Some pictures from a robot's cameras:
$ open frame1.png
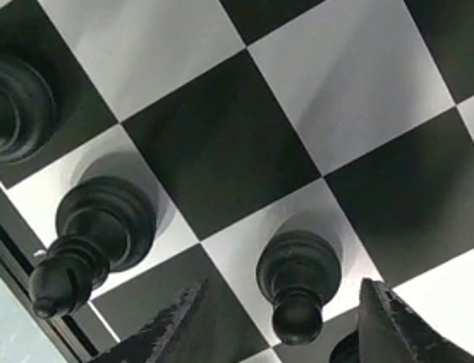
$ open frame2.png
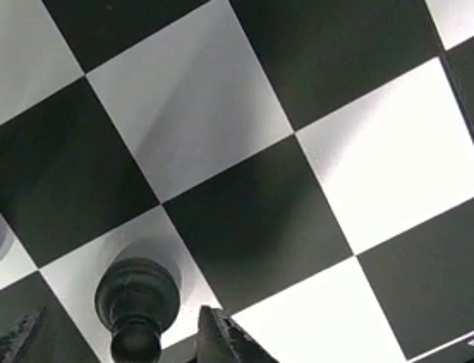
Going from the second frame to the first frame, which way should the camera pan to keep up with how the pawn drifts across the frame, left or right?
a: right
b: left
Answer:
a
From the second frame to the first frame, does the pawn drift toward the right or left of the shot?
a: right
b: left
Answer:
a
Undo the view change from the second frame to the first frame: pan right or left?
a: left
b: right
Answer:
b
